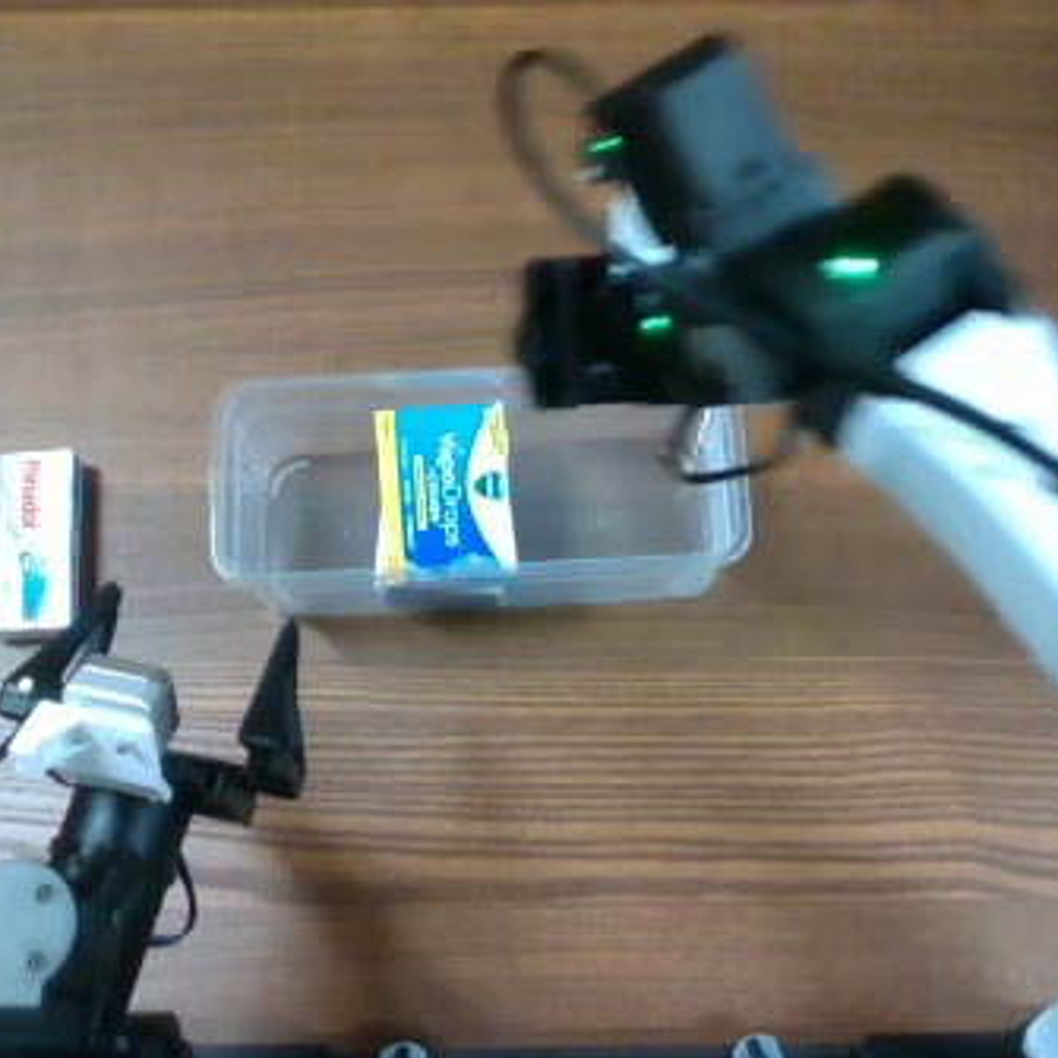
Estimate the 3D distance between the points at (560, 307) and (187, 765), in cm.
30.0
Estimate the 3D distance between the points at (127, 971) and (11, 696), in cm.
14.3
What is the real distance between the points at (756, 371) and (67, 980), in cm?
37.9
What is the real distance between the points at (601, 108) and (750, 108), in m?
0.06
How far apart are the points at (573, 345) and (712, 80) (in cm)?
15.2
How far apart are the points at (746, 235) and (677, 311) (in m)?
0.07
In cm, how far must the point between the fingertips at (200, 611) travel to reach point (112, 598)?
4.8
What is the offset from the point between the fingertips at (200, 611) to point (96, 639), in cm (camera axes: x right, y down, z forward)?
-5.5, 1.5, 0.2
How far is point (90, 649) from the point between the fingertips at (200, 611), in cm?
6.1
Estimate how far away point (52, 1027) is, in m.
0.59
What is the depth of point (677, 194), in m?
0.52
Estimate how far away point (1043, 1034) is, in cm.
66.4
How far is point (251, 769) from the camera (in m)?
0.70
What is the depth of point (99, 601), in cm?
73.7
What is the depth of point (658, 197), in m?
0.53
